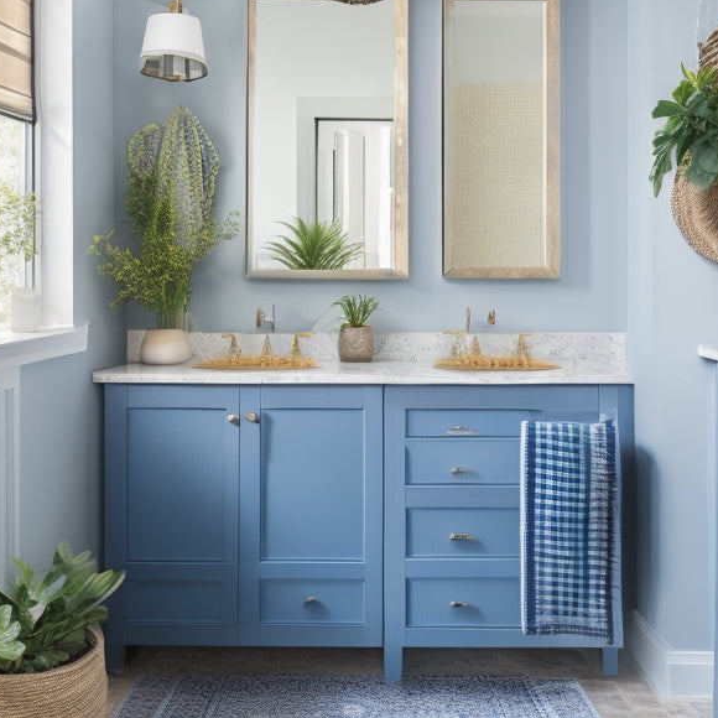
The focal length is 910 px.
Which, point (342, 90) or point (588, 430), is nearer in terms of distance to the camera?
point (588, 430)

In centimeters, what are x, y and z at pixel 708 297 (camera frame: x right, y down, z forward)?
(100, -18, 262)

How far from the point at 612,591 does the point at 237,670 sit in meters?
1.17

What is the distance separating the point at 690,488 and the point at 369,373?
3.22 ft

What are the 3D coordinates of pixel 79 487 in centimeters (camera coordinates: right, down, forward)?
(-84, 39, 275)

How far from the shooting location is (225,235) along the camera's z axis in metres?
3.15

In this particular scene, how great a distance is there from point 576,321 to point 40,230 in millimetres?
1792

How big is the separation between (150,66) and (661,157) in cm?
165

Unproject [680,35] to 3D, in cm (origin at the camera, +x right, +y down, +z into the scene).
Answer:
(94, -94, 266)

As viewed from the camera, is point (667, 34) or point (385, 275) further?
point (385, 275)

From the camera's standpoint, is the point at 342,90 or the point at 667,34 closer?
the point at 667,34

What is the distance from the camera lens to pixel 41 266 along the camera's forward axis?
274 cm

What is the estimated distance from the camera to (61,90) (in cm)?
273

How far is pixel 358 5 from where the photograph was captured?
10.2 ft

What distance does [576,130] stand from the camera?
10.4 ft

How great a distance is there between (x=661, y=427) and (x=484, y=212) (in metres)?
0.99

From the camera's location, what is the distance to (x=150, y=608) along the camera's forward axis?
277 cm

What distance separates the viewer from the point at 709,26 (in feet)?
8.63

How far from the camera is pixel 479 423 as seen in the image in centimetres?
272

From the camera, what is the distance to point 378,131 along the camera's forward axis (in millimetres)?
3159

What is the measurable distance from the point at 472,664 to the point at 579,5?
7.33 ft
